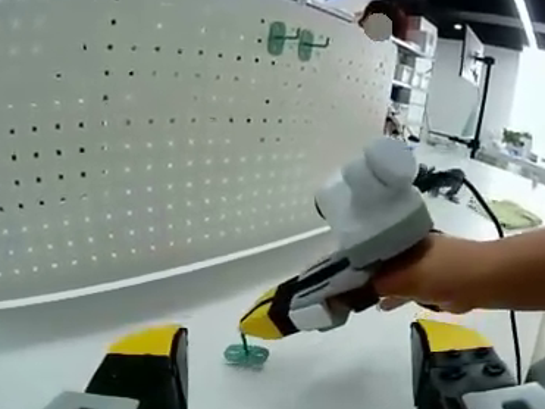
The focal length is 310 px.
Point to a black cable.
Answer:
[485, 208]

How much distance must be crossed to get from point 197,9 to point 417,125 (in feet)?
15.80

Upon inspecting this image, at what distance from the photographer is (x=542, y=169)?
2.19 m

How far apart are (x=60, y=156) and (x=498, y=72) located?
232.26 inches

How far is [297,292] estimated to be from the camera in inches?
10.07

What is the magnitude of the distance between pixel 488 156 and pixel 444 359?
10.829 ft

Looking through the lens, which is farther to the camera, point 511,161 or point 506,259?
point 511,161

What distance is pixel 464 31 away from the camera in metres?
1.47

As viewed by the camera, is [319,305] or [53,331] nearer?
[319,305]

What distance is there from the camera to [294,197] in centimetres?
49.4

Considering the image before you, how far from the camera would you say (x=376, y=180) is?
0.18 meters

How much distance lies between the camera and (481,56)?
5.728 feet

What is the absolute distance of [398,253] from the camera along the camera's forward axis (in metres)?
0.20

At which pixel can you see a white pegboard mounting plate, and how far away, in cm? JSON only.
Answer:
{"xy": [140, 116], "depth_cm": 29.9}

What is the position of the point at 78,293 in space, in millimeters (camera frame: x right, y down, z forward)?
(-242, 114, 321)

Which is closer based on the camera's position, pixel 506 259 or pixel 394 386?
pixel 506 259

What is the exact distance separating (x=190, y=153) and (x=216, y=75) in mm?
96

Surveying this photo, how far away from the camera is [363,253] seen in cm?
19.2

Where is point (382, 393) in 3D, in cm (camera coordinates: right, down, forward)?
(10.5, 19.2, 25.5)
